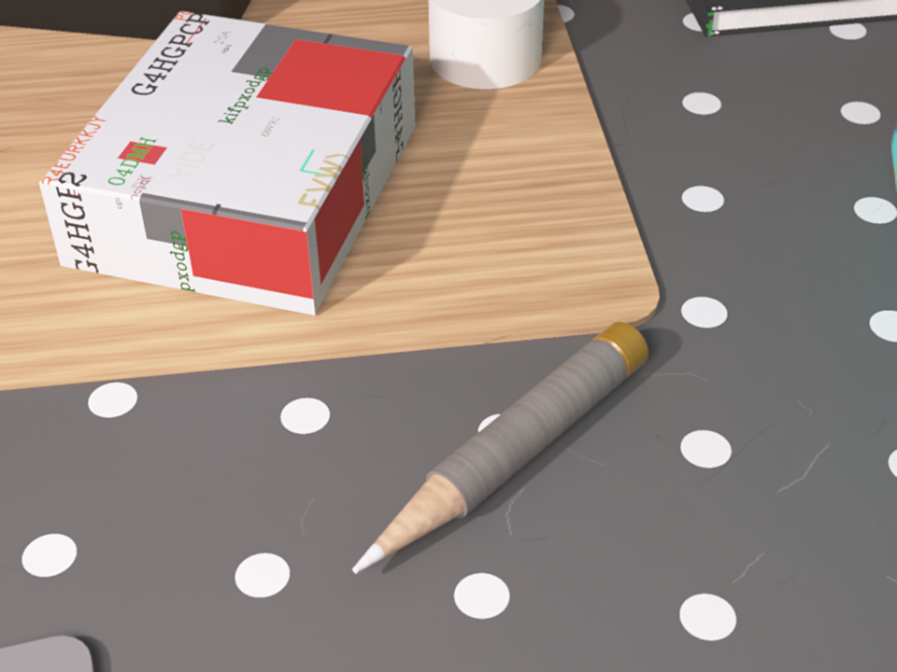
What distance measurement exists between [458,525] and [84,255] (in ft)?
0.42

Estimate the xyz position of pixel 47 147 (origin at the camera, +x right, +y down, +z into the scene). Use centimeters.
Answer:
(-11.6, -5.5, 41.3)

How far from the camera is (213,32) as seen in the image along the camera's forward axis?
40.4cm

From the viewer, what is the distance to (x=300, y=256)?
1.134ft

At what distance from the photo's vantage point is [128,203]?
1.149 ft

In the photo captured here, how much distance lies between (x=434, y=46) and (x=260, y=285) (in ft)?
0.38

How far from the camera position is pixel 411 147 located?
411 millimetres

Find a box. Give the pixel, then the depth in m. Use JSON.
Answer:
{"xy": [234, 161], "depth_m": 0.359}

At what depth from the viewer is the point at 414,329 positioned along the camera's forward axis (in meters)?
0.35

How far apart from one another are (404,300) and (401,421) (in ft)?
0.13

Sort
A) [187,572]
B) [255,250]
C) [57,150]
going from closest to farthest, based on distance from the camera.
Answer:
[187,572] → [255,250] → [57,150]

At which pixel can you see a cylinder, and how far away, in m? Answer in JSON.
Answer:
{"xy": [486, 41], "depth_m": 0.421}

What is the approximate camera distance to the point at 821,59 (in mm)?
447

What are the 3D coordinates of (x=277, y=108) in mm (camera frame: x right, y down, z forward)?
(-45, -60, 376)

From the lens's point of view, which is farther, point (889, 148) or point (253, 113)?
point (889, 148)

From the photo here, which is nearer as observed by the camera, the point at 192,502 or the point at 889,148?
the point at 192,502

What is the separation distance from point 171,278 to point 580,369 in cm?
10.9

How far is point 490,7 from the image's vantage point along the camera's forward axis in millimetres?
420

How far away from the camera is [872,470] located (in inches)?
12.71
